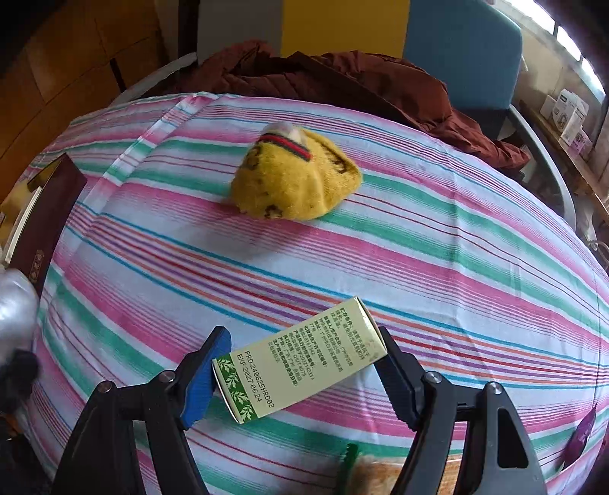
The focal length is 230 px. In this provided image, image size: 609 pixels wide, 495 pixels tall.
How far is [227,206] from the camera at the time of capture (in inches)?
6.22

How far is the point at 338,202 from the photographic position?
145mm

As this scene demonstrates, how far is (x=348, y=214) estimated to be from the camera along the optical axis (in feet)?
0.509

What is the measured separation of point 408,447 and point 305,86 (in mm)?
423

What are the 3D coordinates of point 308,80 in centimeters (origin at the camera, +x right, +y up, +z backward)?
(1.4, 28.4, -27.7)

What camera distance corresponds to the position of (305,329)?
3.73 inches

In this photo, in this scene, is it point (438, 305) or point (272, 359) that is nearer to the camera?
point (272, 359)

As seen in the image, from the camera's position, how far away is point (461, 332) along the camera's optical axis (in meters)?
0.118

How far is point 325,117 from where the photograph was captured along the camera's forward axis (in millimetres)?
209

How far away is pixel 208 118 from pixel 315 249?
210 millimetres

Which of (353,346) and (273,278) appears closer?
(353,346)

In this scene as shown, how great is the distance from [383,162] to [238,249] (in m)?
0.141

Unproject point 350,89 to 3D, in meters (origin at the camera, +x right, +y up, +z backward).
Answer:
(0.072, 0.244, -0.251)

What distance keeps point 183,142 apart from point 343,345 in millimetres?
236

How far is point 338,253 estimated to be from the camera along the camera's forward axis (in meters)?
0.142

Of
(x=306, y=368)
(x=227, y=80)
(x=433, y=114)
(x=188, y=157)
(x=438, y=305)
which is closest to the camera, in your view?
(x=306, y=368)

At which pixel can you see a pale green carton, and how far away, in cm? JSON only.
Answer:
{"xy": [300, 360], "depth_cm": 8.9}

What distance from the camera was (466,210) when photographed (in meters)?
0.158
